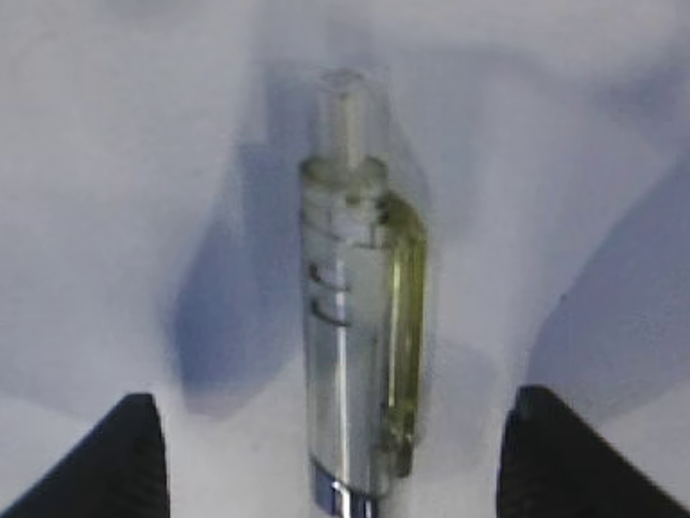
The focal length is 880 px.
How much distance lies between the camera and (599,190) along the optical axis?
0.359ft

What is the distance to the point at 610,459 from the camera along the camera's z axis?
0.317 feet

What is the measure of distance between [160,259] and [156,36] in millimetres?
30

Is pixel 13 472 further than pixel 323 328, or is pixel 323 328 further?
pixel 13 472

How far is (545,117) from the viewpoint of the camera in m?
0.106

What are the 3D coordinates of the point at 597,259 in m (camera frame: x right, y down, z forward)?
(0.032, 0.000, 0.114)

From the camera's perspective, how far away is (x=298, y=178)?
0.111m

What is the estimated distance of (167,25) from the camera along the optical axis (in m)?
0.105

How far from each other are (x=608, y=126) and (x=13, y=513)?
78mm

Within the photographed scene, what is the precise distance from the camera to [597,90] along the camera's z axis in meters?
0.104

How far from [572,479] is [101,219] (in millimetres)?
68

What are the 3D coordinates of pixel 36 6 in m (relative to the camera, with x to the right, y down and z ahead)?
(-0.037, -0.030, 0.105)

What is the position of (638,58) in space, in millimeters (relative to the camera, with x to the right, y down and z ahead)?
(34, -23, 102)

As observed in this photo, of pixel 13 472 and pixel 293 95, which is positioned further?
pixel 13 472

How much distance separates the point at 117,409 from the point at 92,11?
4.9 centimetres

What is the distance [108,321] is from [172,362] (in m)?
0.011

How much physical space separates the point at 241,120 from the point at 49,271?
0.036 metres

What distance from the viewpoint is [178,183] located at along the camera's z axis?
0.374 ft

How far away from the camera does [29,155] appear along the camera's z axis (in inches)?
4.49

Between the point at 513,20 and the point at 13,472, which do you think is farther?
the point at 13,472

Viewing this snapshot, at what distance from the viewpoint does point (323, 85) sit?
0.106 metres
